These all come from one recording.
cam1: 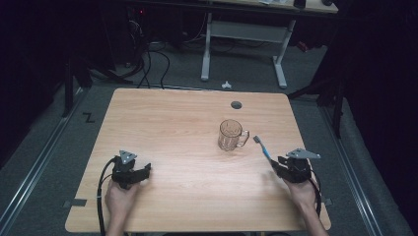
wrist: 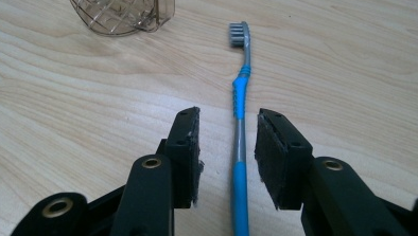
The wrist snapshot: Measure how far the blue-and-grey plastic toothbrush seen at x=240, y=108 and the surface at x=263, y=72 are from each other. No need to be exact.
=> 5 cm
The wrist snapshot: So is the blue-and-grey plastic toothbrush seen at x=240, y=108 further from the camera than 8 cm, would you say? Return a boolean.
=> true
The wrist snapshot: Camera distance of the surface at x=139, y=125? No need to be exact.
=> 16 cm
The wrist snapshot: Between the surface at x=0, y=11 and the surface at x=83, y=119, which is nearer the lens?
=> the surface at x=83, y=119
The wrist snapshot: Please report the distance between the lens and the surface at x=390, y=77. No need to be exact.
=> 19 cm
